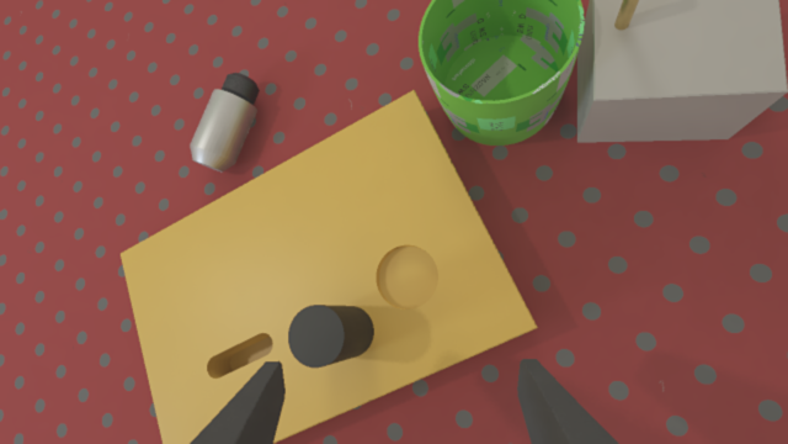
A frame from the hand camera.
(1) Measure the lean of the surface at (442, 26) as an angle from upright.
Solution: about 2°
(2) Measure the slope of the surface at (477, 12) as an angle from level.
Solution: about 86°
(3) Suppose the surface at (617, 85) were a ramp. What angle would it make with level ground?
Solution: about 0°
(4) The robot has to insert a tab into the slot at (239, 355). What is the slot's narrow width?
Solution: about 0.011 meters
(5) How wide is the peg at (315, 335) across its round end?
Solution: about 0.022 meters
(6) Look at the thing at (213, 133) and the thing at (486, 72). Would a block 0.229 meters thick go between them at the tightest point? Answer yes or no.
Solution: no
